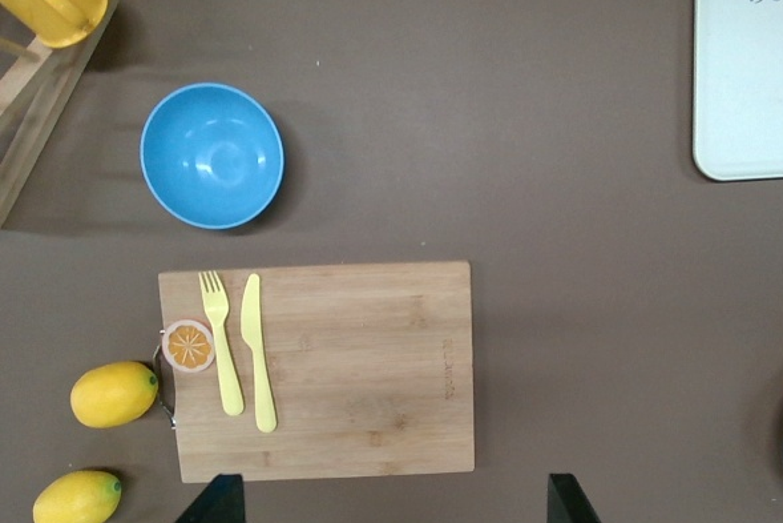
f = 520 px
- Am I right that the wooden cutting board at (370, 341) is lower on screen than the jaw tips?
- No
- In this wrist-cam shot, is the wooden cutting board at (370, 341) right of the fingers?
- No
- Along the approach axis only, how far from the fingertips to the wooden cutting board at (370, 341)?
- 15 in
